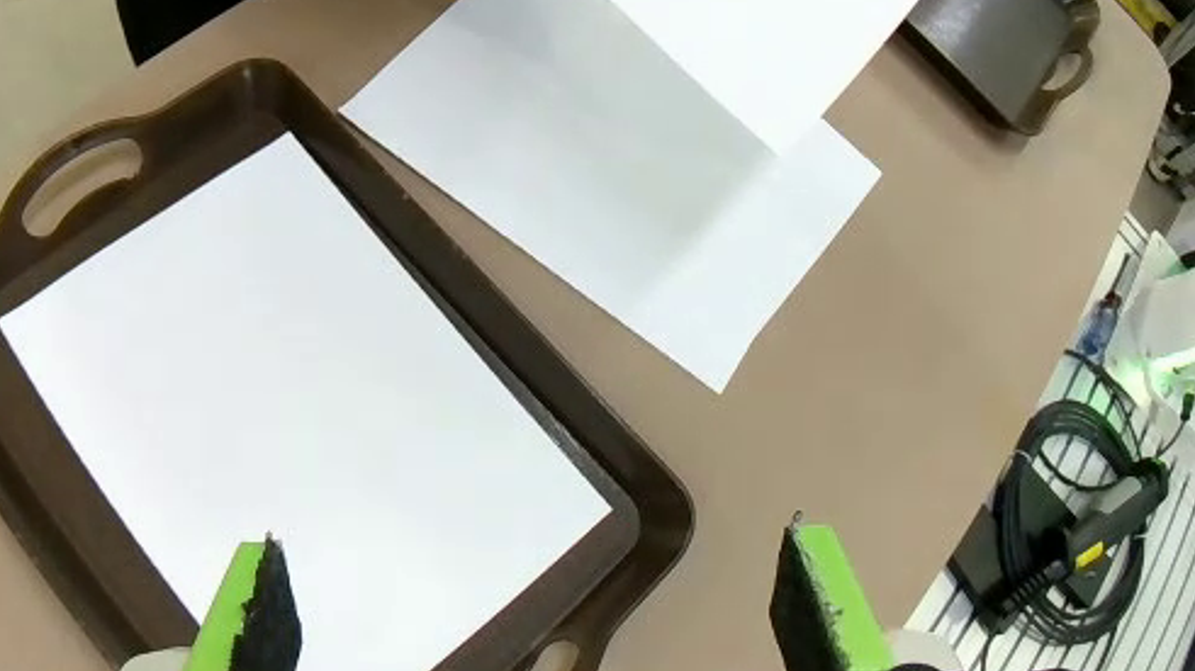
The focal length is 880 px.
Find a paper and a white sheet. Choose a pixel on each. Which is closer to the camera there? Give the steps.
Paper: at (247, 370), depth ≈ 46.5 cm
White sheet: at (531, 103), depth ≈ 57.4 cm
Compare the depths: 46.5 < 57.4
Closer to the camera: paper
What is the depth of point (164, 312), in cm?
46.7
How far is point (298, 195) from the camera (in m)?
0.510
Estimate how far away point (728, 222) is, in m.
0.570
